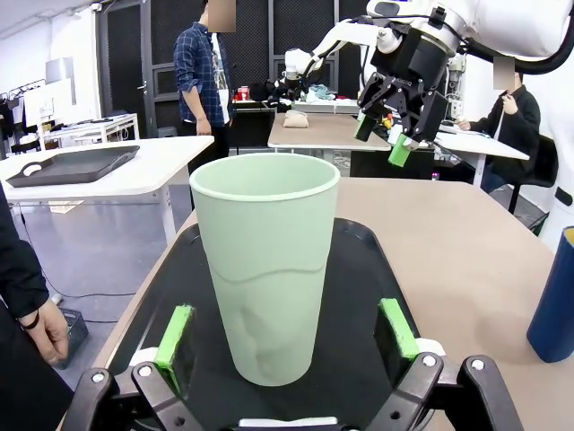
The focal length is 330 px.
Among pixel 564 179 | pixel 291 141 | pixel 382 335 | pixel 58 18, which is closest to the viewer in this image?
pixel 382 335

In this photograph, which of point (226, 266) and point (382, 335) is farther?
point (226, 266)

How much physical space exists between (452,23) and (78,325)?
1.727m

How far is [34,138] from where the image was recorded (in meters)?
3.491

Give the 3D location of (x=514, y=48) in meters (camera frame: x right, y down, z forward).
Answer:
(0.299, -0.227, 0.306)

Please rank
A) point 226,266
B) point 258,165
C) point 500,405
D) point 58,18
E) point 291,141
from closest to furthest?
1. point 500,405
2. point 226,266
3. point 258,165
4. point 291,141
5. point 58,18

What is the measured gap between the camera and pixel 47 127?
3.412 metres

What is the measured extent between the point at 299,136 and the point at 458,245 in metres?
1.269

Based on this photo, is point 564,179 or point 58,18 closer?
point 564,179

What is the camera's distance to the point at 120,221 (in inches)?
100.11

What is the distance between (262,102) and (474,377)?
13.425 ft

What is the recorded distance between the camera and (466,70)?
377.0 centimetres

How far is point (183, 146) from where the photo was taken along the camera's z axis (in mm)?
1046

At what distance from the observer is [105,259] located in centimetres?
200.8

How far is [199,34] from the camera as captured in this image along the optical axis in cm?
171.8

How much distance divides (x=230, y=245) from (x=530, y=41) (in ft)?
1.375

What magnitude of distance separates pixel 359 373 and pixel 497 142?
2169 mm

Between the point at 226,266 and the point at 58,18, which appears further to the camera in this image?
the point at 58,18

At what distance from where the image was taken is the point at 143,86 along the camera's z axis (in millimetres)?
4420

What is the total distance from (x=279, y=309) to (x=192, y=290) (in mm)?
180

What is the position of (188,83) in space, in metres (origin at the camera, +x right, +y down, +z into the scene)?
(-0.594, -0.838, 1.798)

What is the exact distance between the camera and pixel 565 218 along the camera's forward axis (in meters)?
0.507

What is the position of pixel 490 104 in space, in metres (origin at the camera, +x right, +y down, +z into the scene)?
(2.644, -1.518, 3.442)
